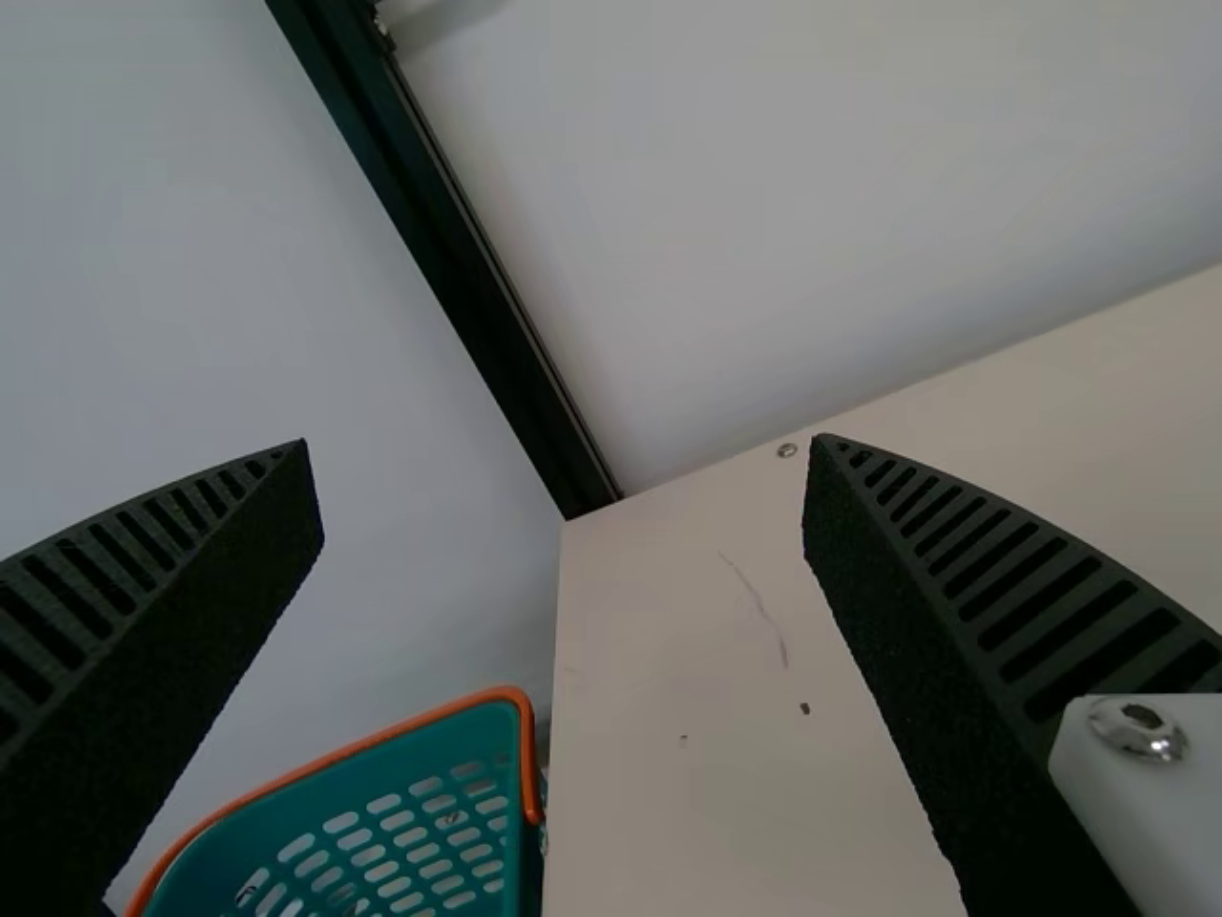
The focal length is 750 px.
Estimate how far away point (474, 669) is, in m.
0.684
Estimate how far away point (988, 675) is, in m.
0.075
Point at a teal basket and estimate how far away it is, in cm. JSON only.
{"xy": [409, 822], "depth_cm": 53.7}
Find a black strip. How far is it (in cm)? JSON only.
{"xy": [333, 37], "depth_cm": 41.3}
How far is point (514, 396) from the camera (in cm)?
51.1
